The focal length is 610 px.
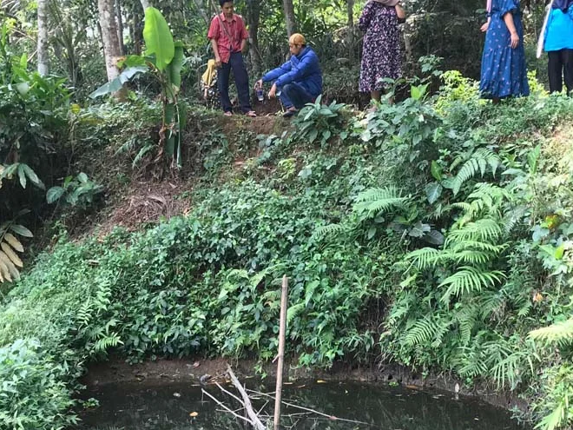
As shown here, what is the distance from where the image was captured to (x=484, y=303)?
530 centimetres

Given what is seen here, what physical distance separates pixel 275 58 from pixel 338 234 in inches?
305

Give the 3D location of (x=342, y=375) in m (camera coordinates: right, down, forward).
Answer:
(0.56, 1.59, 6.01)

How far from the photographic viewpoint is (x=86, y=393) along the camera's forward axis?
606 centimetres

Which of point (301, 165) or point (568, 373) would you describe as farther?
point (301, 165)

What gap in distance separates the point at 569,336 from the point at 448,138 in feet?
8.10

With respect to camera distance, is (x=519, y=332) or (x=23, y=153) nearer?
(x=519, y=332)

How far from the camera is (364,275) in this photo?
609cm

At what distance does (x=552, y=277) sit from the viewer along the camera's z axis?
16.6 feet

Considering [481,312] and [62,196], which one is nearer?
[481,312]

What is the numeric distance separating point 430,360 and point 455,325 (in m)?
0.42

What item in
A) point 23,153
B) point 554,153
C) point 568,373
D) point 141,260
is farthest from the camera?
point 23,153

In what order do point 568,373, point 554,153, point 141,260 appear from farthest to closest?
point 141,260 > point 554,153 > point 568,373

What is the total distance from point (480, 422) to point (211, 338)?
2.88 m

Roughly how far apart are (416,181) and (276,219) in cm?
163

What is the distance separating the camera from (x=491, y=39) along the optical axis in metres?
6.64

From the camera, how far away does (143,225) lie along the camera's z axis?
25.4 feet

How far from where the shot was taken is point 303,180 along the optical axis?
729 cm

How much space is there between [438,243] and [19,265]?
4.98 metres

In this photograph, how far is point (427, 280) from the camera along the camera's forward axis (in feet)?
19.0

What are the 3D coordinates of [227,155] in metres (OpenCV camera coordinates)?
(-0.77, -0.80, 8.26)

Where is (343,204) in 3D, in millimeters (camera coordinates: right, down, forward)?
(646, -117, 6803)

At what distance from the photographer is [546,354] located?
476 cm
